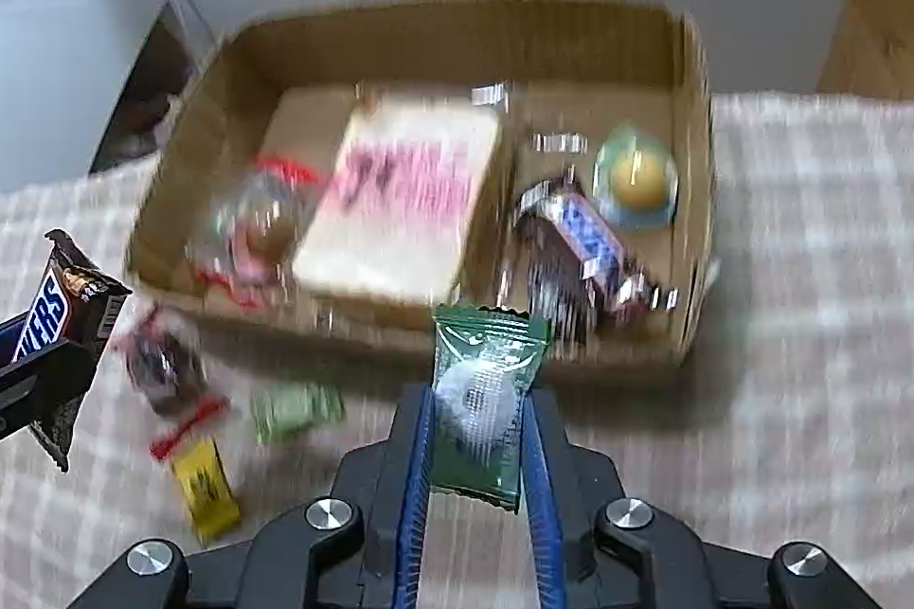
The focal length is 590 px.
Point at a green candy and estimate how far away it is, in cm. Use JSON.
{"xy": [485, 403], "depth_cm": 12.2}
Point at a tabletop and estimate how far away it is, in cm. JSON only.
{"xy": [843, 317], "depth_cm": 22.7}
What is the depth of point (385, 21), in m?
0.295
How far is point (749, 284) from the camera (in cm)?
24.5
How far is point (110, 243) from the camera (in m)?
0.347
